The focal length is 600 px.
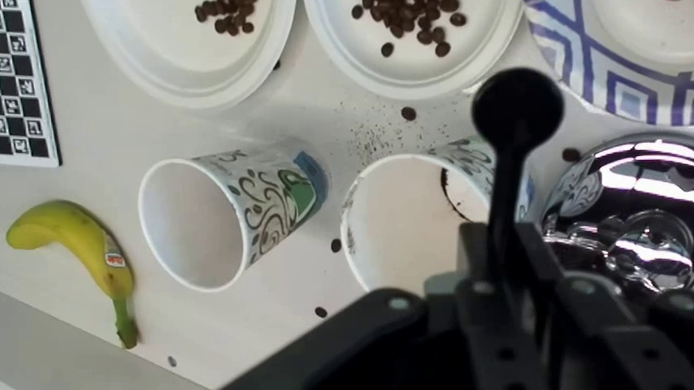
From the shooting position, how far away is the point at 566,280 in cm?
12.9

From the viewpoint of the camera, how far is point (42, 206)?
0.621m

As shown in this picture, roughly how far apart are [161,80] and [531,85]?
0.403m

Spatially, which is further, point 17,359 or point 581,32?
point 17,359

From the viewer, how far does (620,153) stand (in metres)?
0.318

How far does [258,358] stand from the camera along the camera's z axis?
0.548 meters

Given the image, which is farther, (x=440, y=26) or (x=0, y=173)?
(x=0, y=173)

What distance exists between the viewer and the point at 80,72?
55.7 centimetres

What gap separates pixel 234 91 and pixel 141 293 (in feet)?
0.881

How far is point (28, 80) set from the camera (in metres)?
0.582

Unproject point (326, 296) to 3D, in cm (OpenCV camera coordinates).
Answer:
(-1.6, 8.2, 48.1)

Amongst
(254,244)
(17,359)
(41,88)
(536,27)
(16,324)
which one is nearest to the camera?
(536,27)

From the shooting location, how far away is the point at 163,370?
62.4 centimetres

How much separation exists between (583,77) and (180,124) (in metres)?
0.334

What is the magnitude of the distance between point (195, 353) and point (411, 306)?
517 millimetres

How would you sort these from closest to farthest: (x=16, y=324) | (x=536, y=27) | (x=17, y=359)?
1. (x=536, y=27)
2. (x=17, y=359)
3. (x=16, y=324)

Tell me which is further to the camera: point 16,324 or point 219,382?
point 16,324

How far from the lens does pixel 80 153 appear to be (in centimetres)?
59.3

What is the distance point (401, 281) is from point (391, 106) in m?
0.134

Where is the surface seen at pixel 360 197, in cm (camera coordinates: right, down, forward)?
(0.7, 0.2, 30.4)

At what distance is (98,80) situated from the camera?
547 millimetres

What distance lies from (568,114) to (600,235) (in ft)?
0.236

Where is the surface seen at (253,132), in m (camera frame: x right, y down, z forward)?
(-0.072, -0.049, 0.470)
